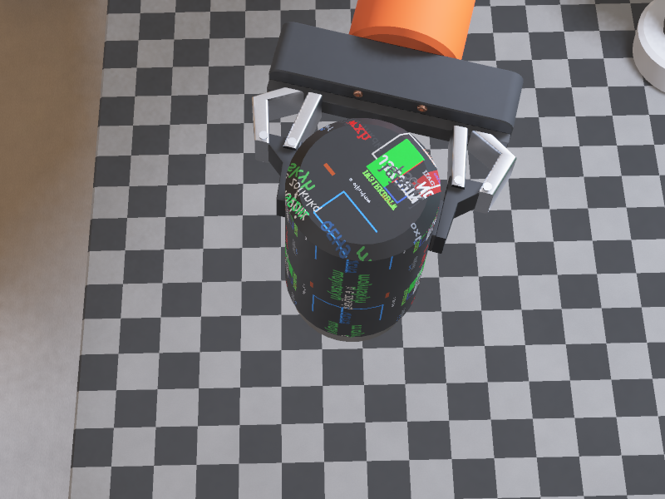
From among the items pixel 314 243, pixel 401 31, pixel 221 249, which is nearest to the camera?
pixel 314 243

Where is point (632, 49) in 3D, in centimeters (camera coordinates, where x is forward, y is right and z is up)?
(125.0, 25.4, 16.9)

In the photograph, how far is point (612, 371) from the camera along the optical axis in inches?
43.09

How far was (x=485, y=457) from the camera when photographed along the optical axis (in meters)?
1.058

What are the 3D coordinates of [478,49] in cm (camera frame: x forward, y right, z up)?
(125.9, 12.4, 17.0)

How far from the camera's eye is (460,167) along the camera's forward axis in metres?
0.756

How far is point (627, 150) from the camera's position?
1.202m

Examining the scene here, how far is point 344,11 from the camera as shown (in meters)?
1.283

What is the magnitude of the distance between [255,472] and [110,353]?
14.6 cm

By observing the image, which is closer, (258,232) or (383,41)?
(383,41)

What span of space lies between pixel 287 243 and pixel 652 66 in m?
0.578

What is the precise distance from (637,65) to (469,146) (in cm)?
50.2

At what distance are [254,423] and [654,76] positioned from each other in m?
0.446

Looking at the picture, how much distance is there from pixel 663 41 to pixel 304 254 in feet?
1.999

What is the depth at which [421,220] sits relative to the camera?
686 mm

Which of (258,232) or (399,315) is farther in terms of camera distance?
(258,232)

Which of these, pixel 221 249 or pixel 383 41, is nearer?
pixel 383 41

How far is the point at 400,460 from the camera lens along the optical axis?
105.8 centimetres

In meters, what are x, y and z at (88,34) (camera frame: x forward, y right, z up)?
(2.361, -0.389, 0.343)

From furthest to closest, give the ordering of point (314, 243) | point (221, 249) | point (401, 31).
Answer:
1. point (221, 249)
2. point (401, 31)
3. point (314, 243)

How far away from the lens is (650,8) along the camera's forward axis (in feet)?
4.056

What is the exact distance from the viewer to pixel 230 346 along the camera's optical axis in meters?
1.108

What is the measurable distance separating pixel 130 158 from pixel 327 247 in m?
0.548
